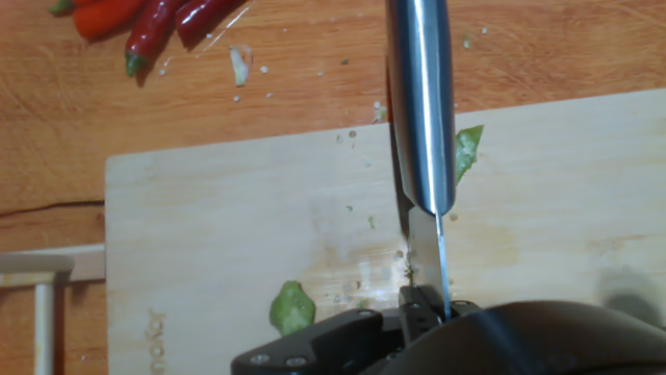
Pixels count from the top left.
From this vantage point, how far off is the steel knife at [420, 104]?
Around 0.167 m

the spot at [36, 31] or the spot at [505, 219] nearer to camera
The spot at [505, 219]

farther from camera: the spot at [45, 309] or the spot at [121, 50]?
The spot at [121, 50]

